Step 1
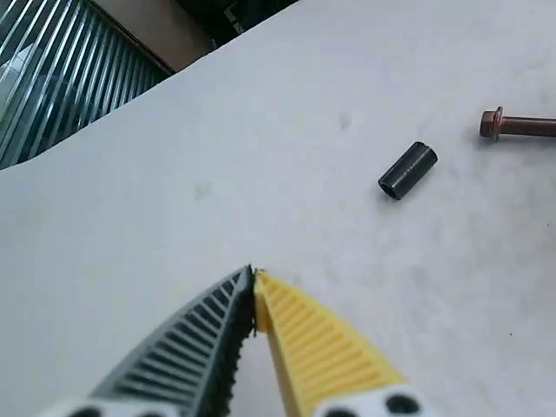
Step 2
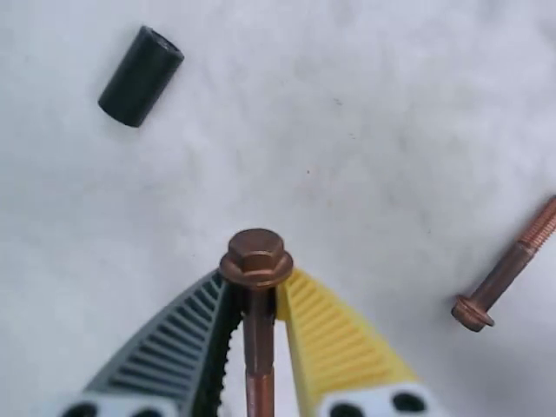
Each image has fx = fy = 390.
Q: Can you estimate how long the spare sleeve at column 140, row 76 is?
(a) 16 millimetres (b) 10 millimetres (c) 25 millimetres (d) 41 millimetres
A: d
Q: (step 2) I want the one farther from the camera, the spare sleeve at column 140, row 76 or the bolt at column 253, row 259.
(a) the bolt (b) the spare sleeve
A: b
